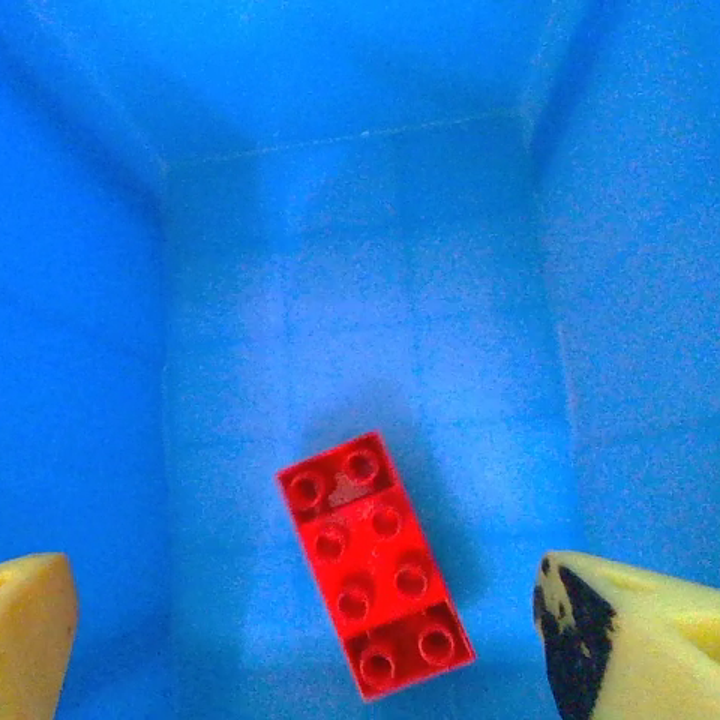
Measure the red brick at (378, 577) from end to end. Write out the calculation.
Actual size ≈ 6.3 cm
Endpoints: (328, 451), (420, 682)
Size in pixels = √((420 − 328)² + (682 − 451)²) = 249 px
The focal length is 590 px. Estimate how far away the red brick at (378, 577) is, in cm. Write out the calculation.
Depth = focal length × actual size / size in pixels = 590 × 6.3 / 249 = 14.9 cm
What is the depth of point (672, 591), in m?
0.074
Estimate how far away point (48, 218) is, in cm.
14.0
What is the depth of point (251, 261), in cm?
19.9
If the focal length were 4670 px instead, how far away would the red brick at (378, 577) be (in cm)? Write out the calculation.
Depth = focal length × actual size / size in pixels = 4670 × 6.3 / 249 = 118.2 cm
